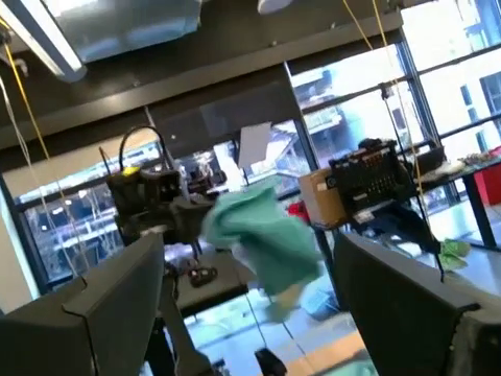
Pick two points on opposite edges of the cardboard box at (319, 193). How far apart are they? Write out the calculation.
Real size ~ 37.6 cm
Opposite edges: (313, 173), (329, 224)
Apparent size = sqrt((329 - 313)**2 + (224 - 173)**2) = 53 px
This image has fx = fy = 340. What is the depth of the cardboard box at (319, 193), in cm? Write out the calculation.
Distance = focal length * real size / apparent size = 340 * 37.6 / 53 = 241.2 cm
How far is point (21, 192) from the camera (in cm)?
342.1
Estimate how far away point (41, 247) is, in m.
3.451
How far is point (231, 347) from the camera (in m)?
2.695
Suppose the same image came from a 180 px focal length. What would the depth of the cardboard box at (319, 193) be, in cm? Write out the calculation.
Distance = focal length * real size / apparent size = 180 * 37.6 / 53 = 127.7 cm
